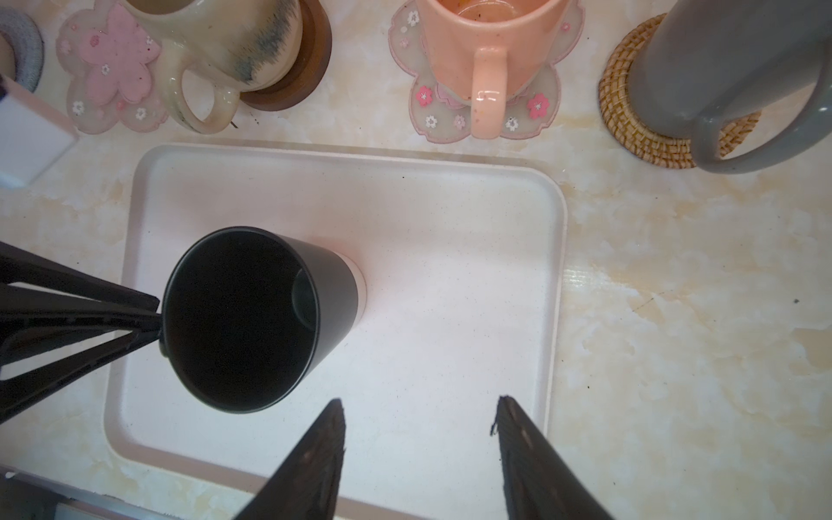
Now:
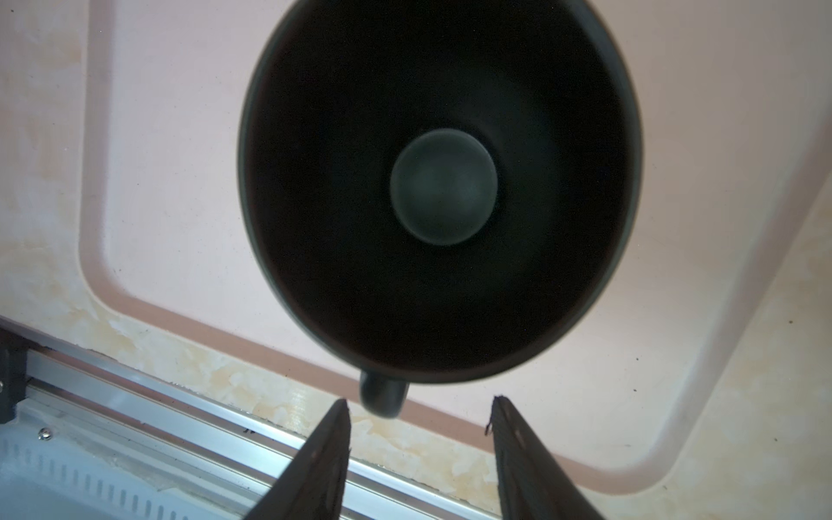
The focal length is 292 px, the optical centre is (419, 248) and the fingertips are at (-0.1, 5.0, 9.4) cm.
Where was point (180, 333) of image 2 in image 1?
[172, 469]
